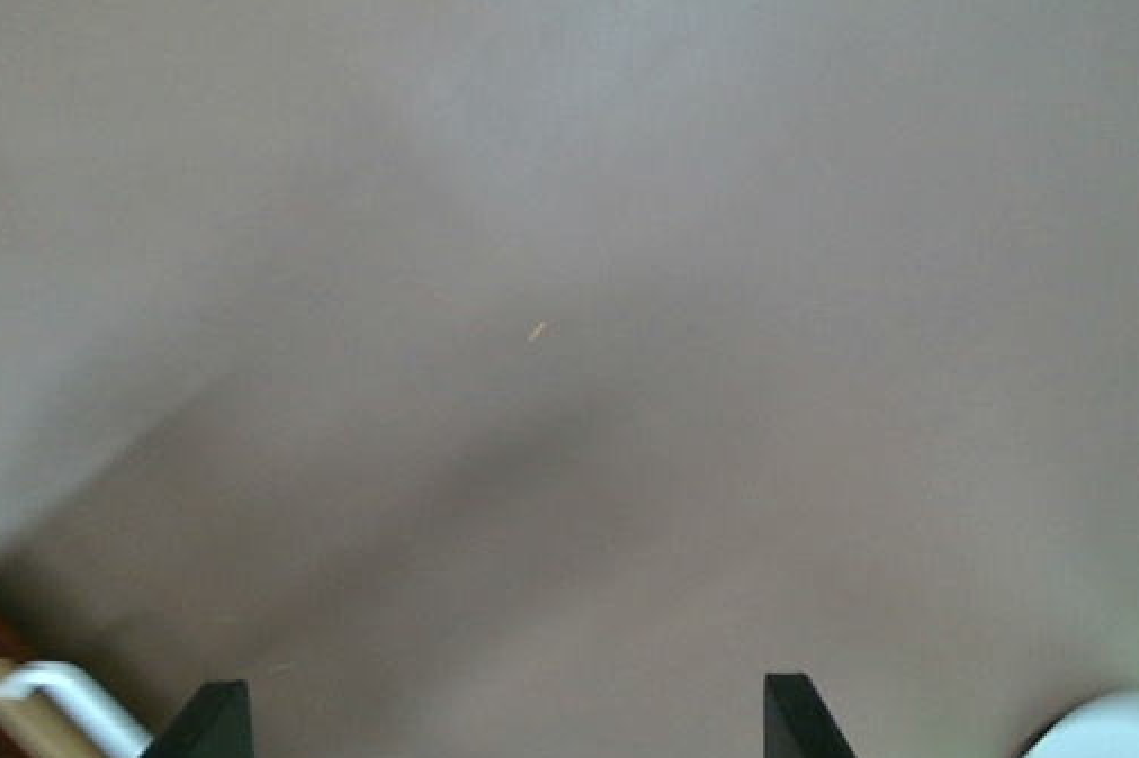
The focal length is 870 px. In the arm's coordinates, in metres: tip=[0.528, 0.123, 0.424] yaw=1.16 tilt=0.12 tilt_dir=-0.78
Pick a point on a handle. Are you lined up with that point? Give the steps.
Handle: at (68, 693)
Spot straight below the gripper: (570, 321)
Offset right in the image ≈ -0.283 m
Offset up in the image ≈ -0.187 m
Image right, in the arm's axes = (cos(yaw), sin(yaw)) = (cos(1.16), sin(1.16)) = (0.399, 0.917)
Image up, in the arm's axes = (-sin(yaw), cos(yaw)) = (-0.917, 0.399)
Move = offset right × image right + offset up × image up = -0.283 × (0.399, 0.917) + (-0.187) × (-0.917, 0.399) = (0.059, -0.334) m
Goal = tip + move = (0.528, 0.123) + (0.059, -0.334) = (0.587, -0.211) m
Distance to move = √(0.059² + (-0.334)²) = 0.339 m
Lined up (within 0.02 m)? 0.339 ≥ 0.02, so no
